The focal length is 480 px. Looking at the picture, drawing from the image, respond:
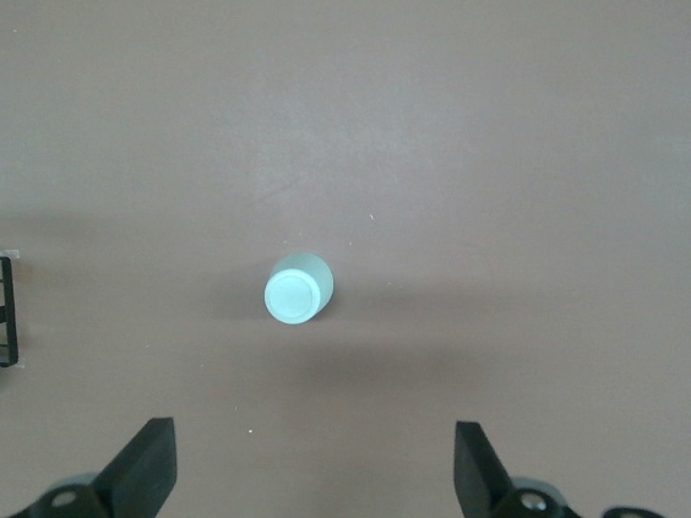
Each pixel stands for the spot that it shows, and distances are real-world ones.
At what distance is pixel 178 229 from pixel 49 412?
0.282 m

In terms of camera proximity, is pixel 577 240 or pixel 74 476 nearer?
pixel 577 240

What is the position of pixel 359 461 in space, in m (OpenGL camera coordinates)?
(0.017, -0.249, -0.582)

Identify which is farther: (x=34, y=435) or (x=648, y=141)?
(x=34, y=435)

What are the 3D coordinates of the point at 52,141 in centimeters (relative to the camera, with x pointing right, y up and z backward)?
(-33.9, 13.6, -54.7)

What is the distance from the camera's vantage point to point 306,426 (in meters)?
0.578

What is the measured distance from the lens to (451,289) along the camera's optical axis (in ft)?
1.825

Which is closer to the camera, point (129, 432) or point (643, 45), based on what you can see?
point (643, 45)

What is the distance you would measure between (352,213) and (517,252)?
0.198 metres

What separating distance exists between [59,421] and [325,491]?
34.0 cm

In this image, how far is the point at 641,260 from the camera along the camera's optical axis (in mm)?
547

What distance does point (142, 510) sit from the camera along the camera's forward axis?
128mm

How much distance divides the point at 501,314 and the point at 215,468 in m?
0.399

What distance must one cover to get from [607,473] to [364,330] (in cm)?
35.2

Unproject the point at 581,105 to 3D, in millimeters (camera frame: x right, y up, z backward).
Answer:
(267, 173, -529)

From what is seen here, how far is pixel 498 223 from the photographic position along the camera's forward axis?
1.793 feet

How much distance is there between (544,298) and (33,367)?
622mm

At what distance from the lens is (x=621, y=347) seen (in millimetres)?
559

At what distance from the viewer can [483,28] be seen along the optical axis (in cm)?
52.3

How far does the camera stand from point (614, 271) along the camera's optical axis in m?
0.549

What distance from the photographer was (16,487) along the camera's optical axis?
1.951 feet
